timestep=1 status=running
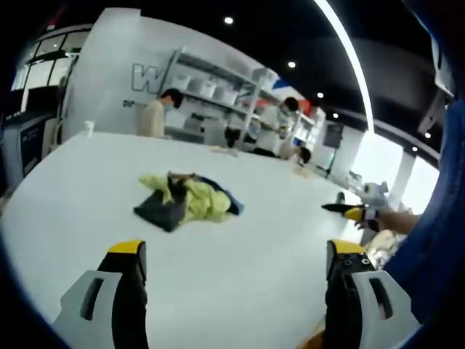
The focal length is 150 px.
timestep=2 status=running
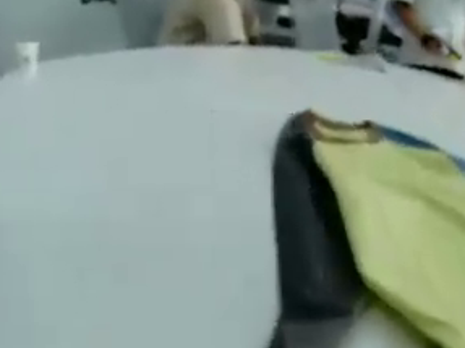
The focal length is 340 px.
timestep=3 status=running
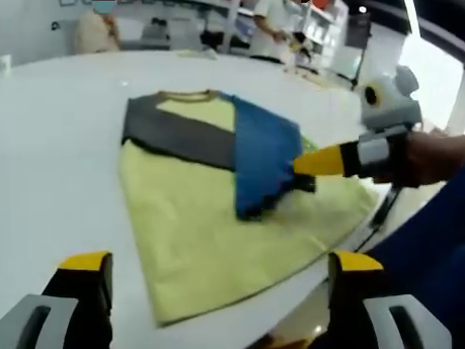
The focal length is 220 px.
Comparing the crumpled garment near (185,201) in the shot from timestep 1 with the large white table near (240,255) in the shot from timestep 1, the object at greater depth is the crumpled garment.
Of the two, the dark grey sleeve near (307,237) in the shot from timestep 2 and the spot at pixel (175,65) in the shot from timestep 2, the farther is the spot at pixel (175,65) in the shot from timestep 2.
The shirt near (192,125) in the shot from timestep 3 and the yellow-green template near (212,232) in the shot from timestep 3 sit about 0.212 metres from each other.
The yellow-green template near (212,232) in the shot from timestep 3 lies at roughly 0.206 metres from the camera.
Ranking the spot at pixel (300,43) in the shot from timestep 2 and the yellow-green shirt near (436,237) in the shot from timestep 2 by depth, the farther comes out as the spot at pixel (300,43) in the shot from timestep 2.
